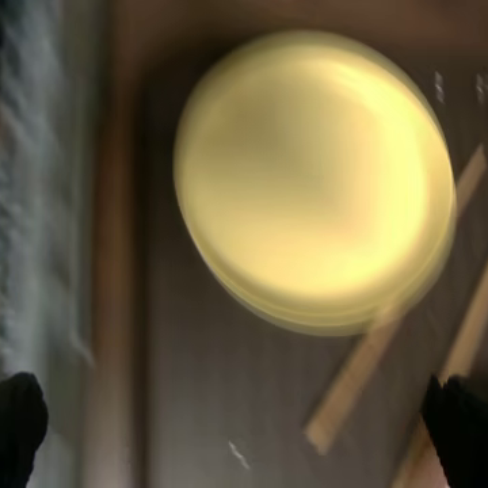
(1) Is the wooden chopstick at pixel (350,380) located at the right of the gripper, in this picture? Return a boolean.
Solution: true
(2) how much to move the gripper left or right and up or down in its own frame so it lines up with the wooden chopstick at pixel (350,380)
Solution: right: 7.6cm; down: 13.5cm
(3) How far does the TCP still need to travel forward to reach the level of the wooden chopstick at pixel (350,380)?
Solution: roughly 15.0cm
